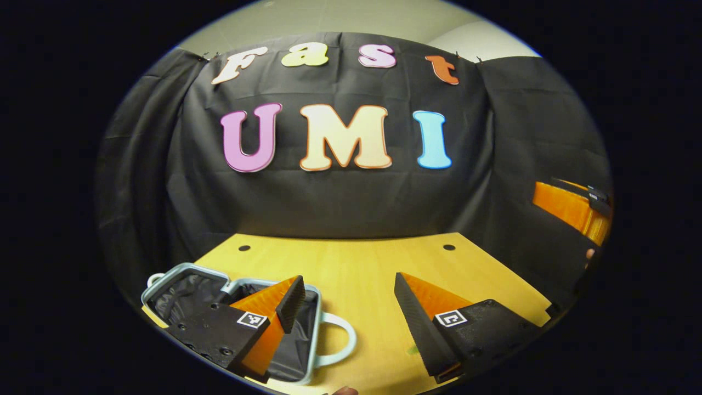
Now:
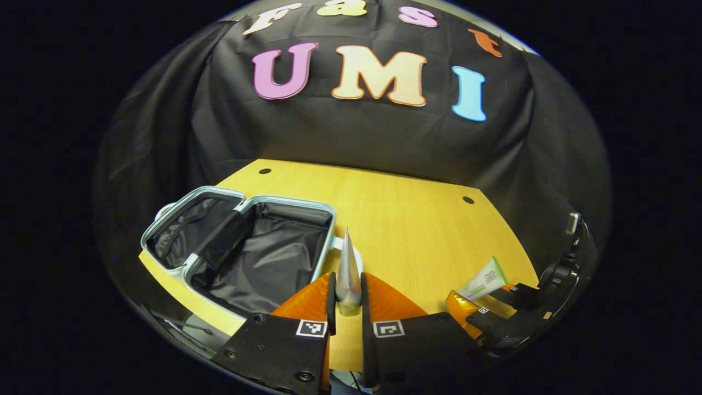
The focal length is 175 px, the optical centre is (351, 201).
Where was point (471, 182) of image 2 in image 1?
[449, 228]
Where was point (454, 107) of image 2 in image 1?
[419, 160]
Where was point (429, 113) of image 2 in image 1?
[396, 172]
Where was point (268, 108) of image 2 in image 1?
[240, 181]
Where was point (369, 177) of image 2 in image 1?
[348, 246]
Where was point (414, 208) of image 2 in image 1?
[399, 270]
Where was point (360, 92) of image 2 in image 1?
[327, 161]
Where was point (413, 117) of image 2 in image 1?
[381, 179]
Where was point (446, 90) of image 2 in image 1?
[409, 142]
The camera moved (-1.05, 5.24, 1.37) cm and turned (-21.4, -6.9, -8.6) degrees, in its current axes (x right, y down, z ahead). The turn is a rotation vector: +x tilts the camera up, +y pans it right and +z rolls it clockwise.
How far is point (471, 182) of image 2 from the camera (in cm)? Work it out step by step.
Match in image 1: (449, 228)
Lens distortion: too large to triangulate
Estimated depth ≈ 67.4 cm
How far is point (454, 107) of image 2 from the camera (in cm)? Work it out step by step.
Match in image 1: (419, 160)
Lens distortion: too large to triangulate
Estimated depth ≈ 49.4 cm
